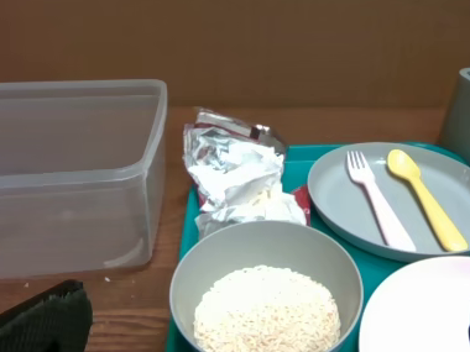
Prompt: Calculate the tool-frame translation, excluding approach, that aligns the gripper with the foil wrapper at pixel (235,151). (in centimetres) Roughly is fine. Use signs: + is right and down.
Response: (-5, 9)

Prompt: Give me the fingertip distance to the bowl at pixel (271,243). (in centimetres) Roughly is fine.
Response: 21

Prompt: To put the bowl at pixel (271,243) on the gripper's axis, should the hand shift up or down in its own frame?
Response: down

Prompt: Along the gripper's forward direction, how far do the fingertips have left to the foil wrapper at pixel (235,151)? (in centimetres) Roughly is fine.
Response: 28

